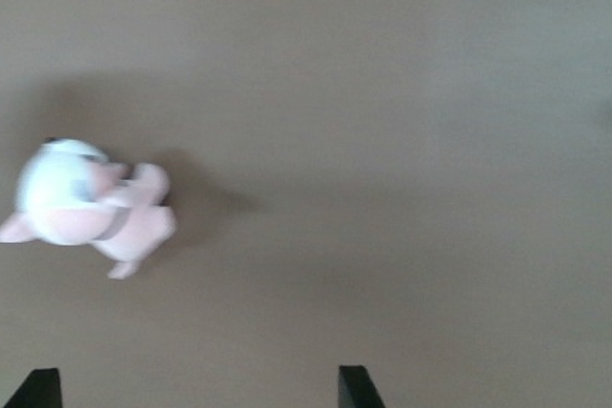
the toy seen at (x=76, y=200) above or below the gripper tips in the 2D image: above
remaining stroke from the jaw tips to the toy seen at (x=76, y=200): 15.6 inches
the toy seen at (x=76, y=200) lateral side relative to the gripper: left
